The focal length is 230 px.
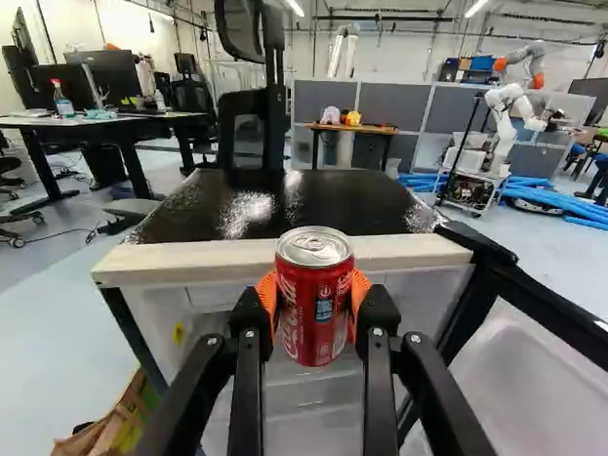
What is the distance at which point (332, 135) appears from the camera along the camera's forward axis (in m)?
3.263

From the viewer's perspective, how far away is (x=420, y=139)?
2933mm

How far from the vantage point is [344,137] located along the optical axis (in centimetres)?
324.6

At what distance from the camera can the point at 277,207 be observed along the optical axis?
1.305ft

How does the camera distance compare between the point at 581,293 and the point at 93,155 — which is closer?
the point at 581,293

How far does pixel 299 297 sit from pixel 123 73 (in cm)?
255.4

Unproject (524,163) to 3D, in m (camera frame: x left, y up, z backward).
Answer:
(-2.816, 0.823, -2.861)

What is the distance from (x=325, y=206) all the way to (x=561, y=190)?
462.5 centimetres

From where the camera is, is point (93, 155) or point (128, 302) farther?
point (93, 155)

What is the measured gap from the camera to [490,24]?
5.348 metres

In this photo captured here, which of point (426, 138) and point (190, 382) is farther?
point (426, 138)

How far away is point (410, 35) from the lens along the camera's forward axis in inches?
224.21

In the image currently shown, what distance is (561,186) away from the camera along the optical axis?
339.2 centimetres

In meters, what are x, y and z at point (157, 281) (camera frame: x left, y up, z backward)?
(0.153, -0.057, -0.248)

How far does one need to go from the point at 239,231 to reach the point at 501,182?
2753 millimetres

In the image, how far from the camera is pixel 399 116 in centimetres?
287.9

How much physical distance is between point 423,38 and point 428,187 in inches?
203.05
